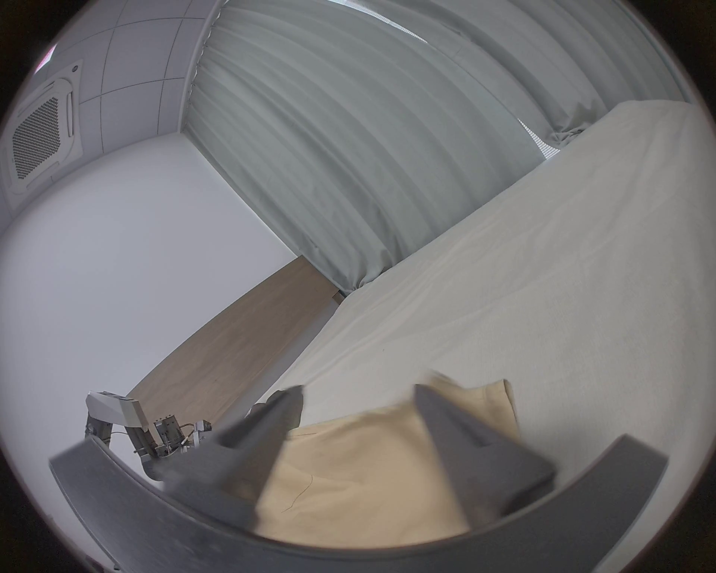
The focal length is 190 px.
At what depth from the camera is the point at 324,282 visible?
1413 mm

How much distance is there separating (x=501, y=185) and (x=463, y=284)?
66.6cm

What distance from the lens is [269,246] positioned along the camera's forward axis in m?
1.376

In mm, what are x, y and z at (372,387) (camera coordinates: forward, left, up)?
(331, -28, -184)

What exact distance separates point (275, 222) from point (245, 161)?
1.779 ft

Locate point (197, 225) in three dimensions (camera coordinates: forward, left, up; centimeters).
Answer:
(109.4, 113.9, 44.3)

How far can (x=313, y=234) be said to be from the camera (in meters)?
1.305

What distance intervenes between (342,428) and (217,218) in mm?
1574

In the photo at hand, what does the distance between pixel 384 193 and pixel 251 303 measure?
0.971m

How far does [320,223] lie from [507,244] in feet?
3.620

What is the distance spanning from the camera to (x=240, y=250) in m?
1.223

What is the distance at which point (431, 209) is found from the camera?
2.901 ft

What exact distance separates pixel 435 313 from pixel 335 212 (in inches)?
37.61

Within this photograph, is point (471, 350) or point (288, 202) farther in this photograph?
point (288, 202)

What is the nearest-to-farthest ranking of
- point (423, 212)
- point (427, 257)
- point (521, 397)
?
point (521, 397) < point (427, 257) < point (423, 212)

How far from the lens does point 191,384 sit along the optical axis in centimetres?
69.0

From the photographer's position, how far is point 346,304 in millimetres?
1207

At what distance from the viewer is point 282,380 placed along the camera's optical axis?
804 millimetres

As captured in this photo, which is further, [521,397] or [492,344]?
[492,344]

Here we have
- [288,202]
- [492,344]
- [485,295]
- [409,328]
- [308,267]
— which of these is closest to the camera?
[492,344]

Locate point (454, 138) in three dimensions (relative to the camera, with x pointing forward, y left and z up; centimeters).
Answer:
(64.7, -41.4, 63.4)

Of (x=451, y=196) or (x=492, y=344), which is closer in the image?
(x=492, y=344)

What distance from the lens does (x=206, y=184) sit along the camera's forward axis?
49.03 inches
